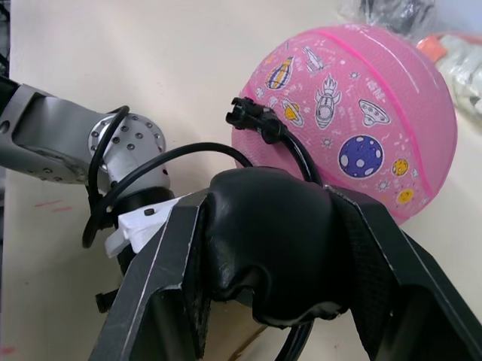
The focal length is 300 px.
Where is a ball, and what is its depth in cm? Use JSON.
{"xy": [364, 99], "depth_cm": 17.9}
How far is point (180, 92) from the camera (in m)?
0.42
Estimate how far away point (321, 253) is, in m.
0.07
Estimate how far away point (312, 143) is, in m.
0.19
